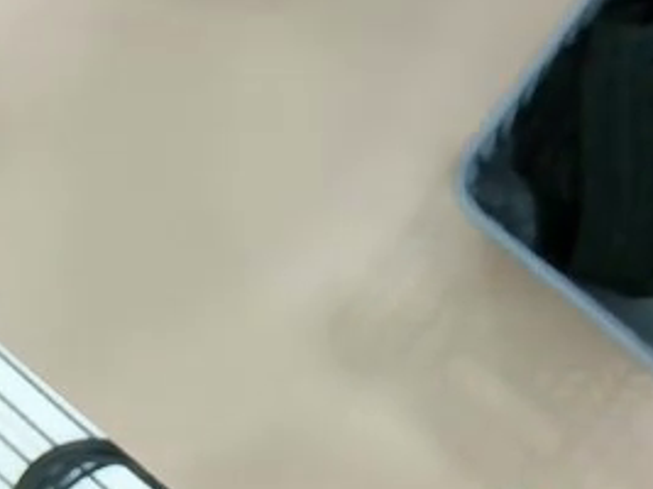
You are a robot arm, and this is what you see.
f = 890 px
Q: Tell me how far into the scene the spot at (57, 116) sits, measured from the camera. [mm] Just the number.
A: 565
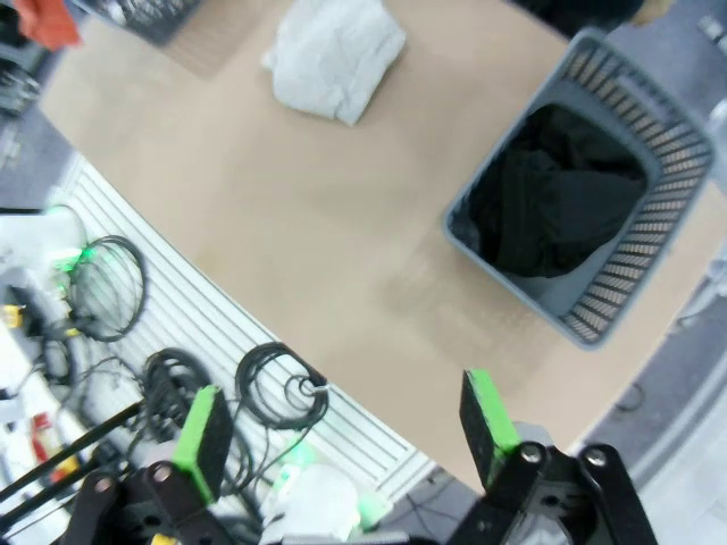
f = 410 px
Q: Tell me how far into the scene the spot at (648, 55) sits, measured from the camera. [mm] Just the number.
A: 1164
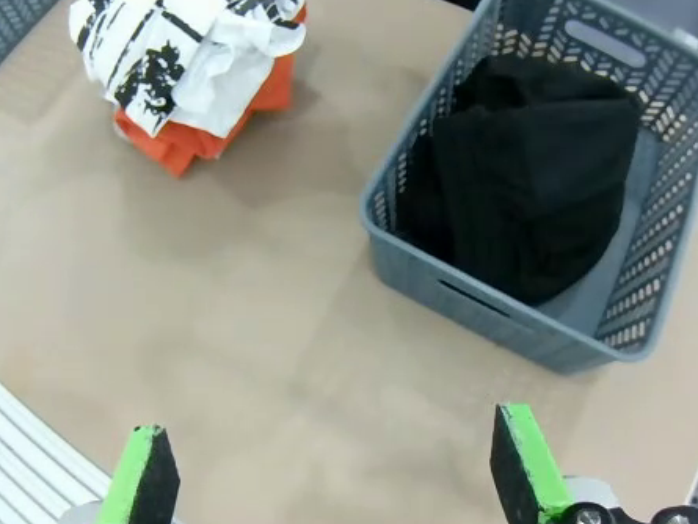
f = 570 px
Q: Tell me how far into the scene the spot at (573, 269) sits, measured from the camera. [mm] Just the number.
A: 430
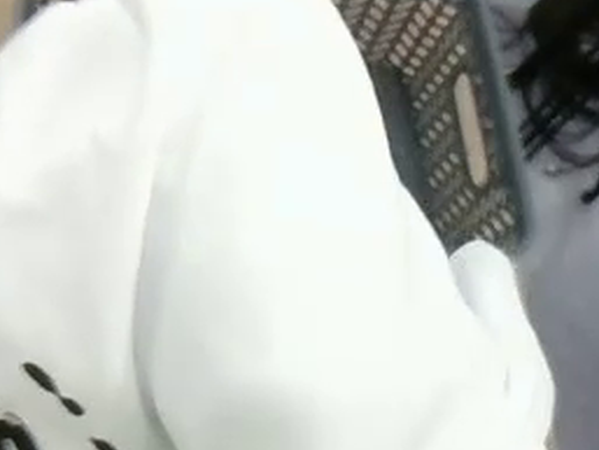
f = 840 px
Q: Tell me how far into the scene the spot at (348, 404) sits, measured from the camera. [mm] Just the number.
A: 115
